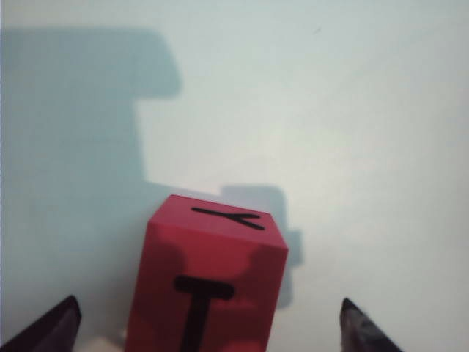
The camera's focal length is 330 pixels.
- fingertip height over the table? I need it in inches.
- The drop is 2.8 inches.
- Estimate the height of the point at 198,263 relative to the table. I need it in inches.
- Its height is 2.3 inches.
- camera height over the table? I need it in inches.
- The camera is at 6.3 inches.
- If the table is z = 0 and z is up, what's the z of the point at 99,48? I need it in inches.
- Its height is 0.0 inches.
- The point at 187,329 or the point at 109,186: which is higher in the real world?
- The point at 187,329 is higher.
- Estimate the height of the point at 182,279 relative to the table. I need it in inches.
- Its height is 2.3 inches.
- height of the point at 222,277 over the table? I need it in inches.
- It's 2.3 inches up.
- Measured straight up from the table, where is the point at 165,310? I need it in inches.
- It's 2.4 inches up.
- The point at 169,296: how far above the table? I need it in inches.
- Its height is 2.3 inches.
